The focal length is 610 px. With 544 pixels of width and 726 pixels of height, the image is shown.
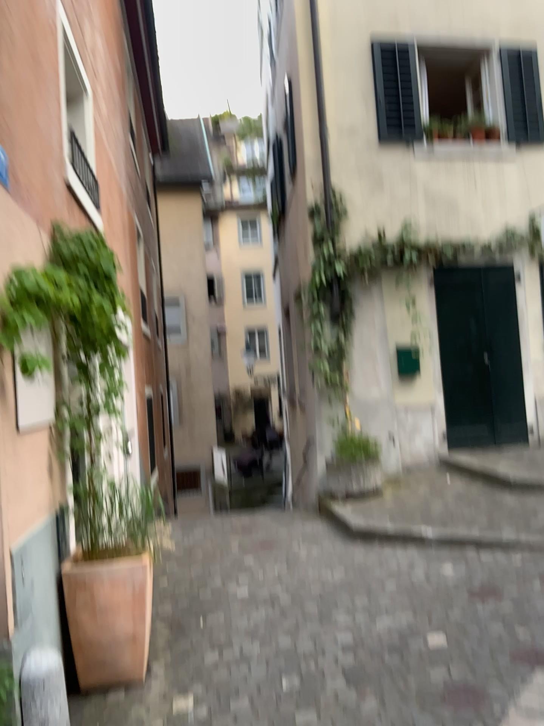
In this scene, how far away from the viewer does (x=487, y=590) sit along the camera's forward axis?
11.4 ft

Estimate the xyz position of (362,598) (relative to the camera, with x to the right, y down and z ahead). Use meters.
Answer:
(0.53, 1.41, 3.62)

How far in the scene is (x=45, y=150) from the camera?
339 cm

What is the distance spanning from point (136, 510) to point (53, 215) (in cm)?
170

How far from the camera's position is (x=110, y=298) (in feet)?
11.1

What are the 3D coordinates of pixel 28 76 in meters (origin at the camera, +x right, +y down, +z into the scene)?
(-1.30, -1.50, 3.22)

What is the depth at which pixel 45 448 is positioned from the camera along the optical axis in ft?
9.14

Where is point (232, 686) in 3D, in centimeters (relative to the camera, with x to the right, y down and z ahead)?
(-19, 151, 282)

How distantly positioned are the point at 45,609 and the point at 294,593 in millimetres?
1774

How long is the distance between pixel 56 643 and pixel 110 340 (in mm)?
1525

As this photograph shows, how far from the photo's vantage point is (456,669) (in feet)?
8.82

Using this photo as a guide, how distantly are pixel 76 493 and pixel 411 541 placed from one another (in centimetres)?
262

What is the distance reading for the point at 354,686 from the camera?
8.71 ft

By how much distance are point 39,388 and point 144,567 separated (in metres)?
1.06

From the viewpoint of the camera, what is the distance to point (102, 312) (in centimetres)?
328

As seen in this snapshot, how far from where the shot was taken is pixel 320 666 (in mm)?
2875

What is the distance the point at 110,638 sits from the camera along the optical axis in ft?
9.87
